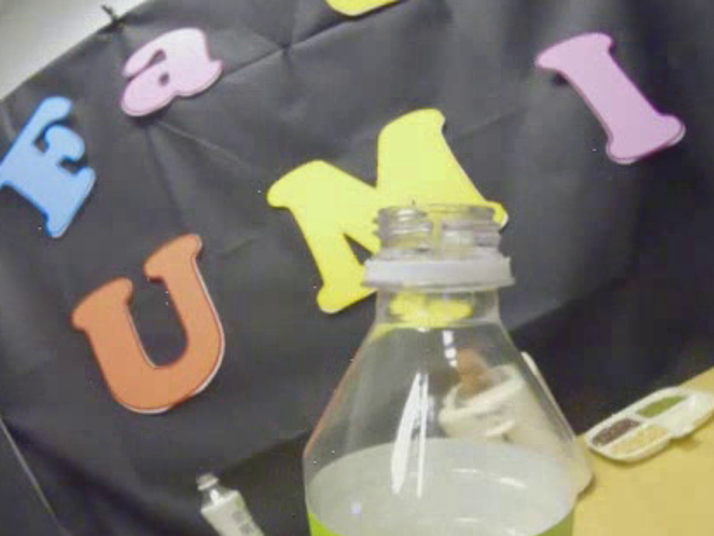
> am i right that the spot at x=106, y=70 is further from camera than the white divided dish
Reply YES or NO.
YES.
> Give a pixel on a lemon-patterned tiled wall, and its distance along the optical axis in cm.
No lemon-patterned tiled wall visible.
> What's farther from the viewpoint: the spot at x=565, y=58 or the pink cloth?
Not visible.
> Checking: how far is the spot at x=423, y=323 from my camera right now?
11.3 centimeters.
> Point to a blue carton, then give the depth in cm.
Blue carton not visible.
